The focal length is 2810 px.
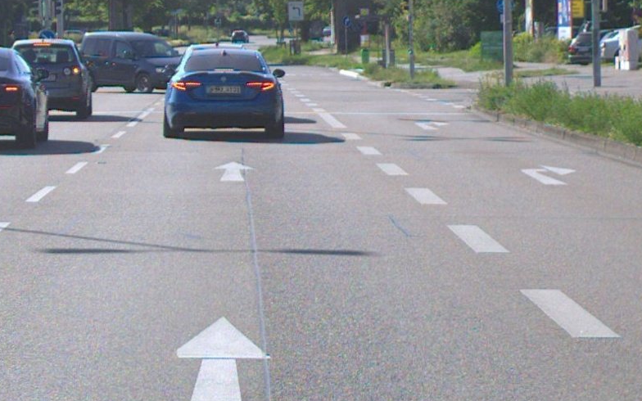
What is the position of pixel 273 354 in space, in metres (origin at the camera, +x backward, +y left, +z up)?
(-13.76, 0.23, -0.75)

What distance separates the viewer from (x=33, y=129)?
39177 mm

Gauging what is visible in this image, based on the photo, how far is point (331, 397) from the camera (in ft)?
39.6

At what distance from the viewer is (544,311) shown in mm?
15993

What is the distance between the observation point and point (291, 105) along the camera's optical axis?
1722 inches

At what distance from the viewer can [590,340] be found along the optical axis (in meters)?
14.5

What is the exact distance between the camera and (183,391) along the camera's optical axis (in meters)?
12.2

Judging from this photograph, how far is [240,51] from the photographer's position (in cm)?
4366

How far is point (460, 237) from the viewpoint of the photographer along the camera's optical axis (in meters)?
22.0

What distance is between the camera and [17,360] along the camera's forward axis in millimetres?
13341
